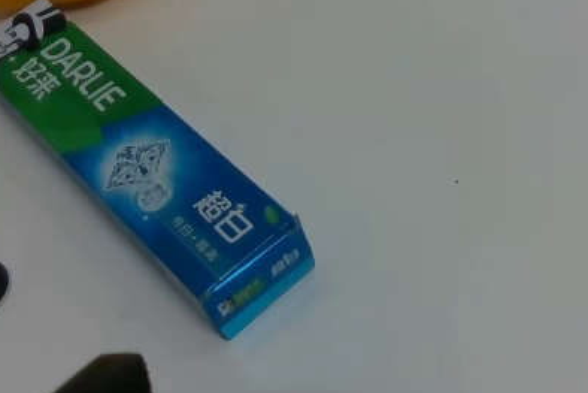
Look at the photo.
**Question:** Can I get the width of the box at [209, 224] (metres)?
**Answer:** 0.055 metres

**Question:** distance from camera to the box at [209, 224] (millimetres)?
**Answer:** 417 millimetres

